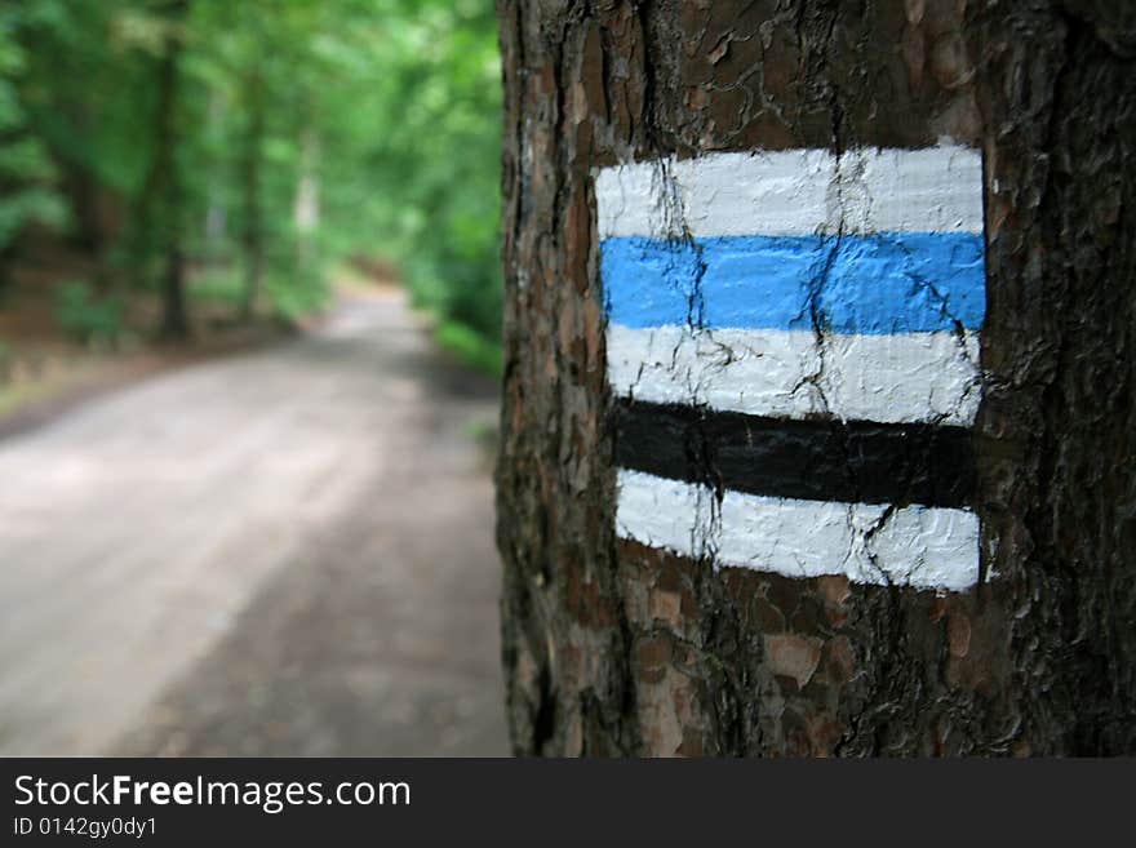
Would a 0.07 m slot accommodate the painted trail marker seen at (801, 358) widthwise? No.
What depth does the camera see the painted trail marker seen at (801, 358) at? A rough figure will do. 0.49 m.
